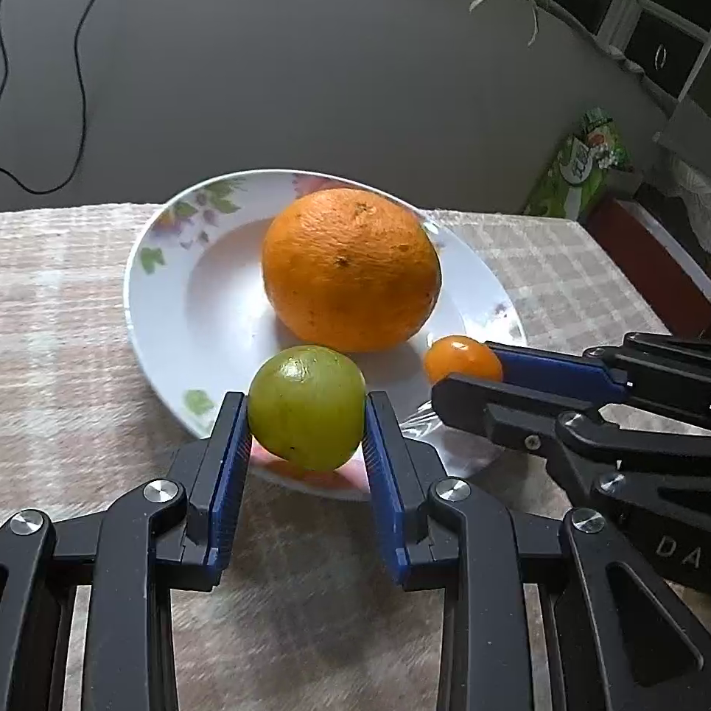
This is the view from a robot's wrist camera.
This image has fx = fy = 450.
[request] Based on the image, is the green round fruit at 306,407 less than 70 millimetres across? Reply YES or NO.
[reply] YES
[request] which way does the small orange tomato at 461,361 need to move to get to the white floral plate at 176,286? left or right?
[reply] left
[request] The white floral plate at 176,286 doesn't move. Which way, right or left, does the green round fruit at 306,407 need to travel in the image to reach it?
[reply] left
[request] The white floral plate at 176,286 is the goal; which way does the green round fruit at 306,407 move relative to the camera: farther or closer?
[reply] farther
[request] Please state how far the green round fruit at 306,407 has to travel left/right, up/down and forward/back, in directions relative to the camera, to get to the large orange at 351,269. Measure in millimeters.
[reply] 16 right / 36 up / 51 forward
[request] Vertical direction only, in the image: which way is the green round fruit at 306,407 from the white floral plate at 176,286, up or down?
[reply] down
